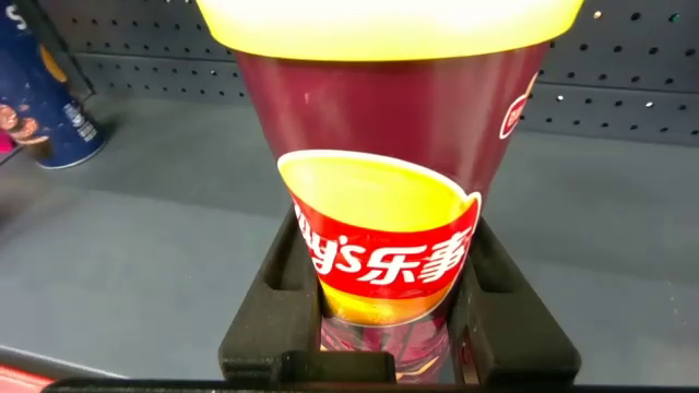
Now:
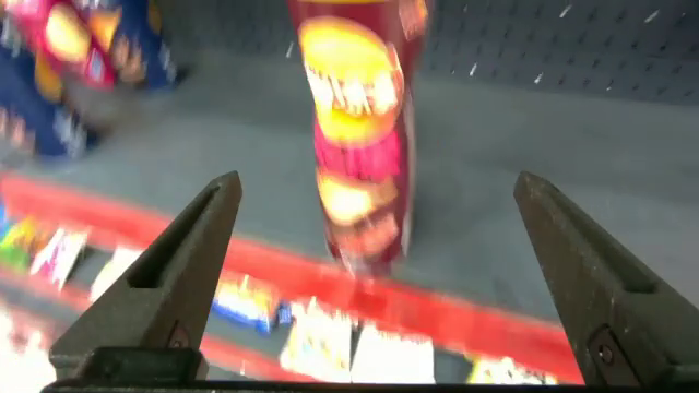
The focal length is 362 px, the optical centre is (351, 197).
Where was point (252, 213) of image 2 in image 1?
[196, 365]
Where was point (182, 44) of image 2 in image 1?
[106, 90]
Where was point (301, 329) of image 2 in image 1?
out of view
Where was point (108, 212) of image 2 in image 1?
out of view
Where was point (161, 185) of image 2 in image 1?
[61, 318]
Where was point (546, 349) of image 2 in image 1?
out of view
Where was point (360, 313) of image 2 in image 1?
out of view
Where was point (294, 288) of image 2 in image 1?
out of view
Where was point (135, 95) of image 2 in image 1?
[42, 166]
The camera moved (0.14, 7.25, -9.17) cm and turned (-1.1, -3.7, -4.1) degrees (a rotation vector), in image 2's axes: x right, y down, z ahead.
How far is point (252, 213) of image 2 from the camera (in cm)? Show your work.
Same point in image 1: (196, 365)
Lens distortion: small
With the camera's turn undone = (196, 365) rotated by (1.1, 3.7, 4.1) degrees = (213, 342)
Shift in y = 342 - 213 = 129 px
Pixels from centre = 342 - 197 = 145 px
Depth = (focal length × move down - pixels from centre × move ahead) / shift = (362 × 7.25 - 145 × (-9.17)) / 129 = (2624.5 - (-1329.65)) / 129 = 3954.15 / 129 = 30.7 cm
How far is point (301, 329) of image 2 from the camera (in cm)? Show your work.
Same point in image 1: out of view, so can't triangulate
Depth by eye ≈ 63.2 cm
